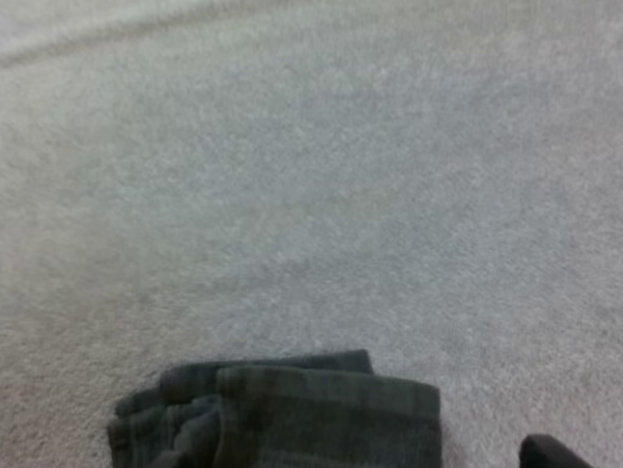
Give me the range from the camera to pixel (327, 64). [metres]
0.375 metres
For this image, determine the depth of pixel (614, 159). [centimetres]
36.9 centimetres
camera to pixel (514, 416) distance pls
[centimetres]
33.2 centimetres
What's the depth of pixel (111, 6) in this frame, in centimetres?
37.8 centimetres
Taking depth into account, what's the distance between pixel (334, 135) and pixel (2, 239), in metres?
0.189 metres
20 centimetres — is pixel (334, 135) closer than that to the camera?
Nope
